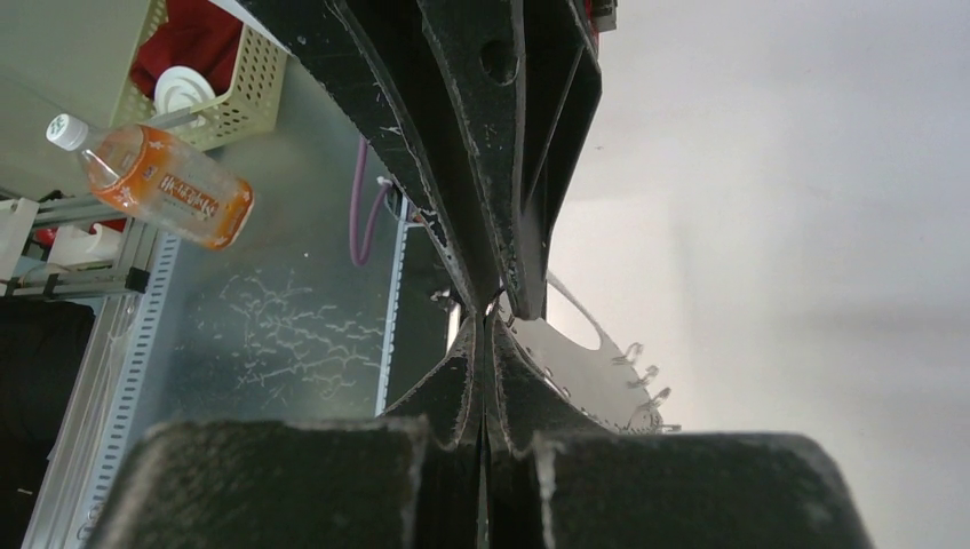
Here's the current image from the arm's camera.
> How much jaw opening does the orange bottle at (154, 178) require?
About 9.4 centimetres
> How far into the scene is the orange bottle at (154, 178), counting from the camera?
About 50.2 centimetres
